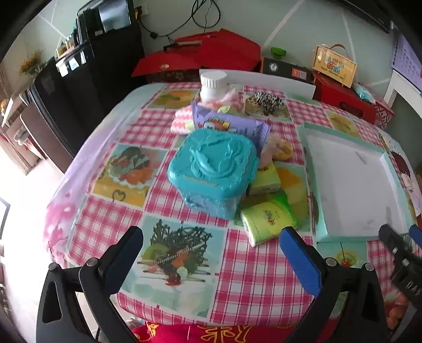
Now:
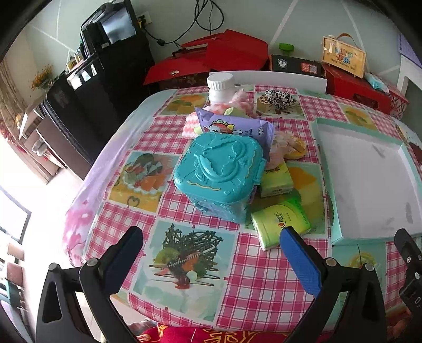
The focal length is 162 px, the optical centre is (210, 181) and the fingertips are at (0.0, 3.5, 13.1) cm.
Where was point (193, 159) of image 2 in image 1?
[189, 154]
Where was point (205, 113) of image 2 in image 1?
[201, 109]
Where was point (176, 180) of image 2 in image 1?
[171, 174]
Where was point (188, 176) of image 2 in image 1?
[184, 171]
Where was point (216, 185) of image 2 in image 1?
[214, 181]
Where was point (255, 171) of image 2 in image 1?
[250, 169]
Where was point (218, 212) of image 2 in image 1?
[209, 208]
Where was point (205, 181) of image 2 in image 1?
[202, 177]
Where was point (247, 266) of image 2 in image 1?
[237, 261]
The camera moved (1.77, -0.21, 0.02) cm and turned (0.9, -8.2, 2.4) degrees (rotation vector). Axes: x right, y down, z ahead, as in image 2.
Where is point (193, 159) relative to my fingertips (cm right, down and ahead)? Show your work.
In image 1: (189, 154)
Lens distortion: small
Corrected for the turn = (189, 154) rotated by (-0.9, 8.2, -2.4) degrees = (211, 157)
Disparity in x = 211 − 193 = 18 px
Pixels from centre = 211 − 210 = 1 px
Depth = (focal length × move right − pixels from centre × move ahead) / disparity = (162 × 1.77 − 1 × 0.02) / 18 = (286.74 − 0.02) / 18 = 286.72 / 18 = 15.9 cm
Right of the camera = (x − centre x) × depth / focal length = (193 − 210) × 15.9 / 162 = -1.7 cm
Down from the camera = (y − centre y) × depth / focal length = (159 − 181) × 15.9 / 162 = -2.2 cm
From the fingertips = (right, down, depth) − fingertips = (-1.7, -2.2, 15.9) − (0.0, 3.5, 13.1) = (-1.7, -5.7, 2.8) cm
Between the fingers? no
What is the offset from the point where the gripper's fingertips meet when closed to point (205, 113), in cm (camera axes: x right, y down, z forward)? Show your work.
In image 1: (201, 109)
Lens distortion: small
Corrected for the turn = (201, 109) rotated by (-0.9, 8.2, -2.4) degrees = (221, 112)
Disparity in x = 221 − 205 = 16 px
Pixels from centre = 221 − 210 = 11 px
Depth = (focal length × move right − pixels from centre × move ahead) / disparity = (162 × 1.77 − 11 × 0.02) / 16 = (286.74 − 0.22) / 16 = 286.52 / 16 = 17.9 cm
Right of the camera ≈ -0.6 cm
Down from the camera ≈ -8.0 cm
From the fingertips = (right, down, depth) − fingertips = (-0.6, -8.0, 17.9) − (0.0, 3.5, 13.1) = (-0.6, -11.5, 4.8) cm
Between the fingers? no
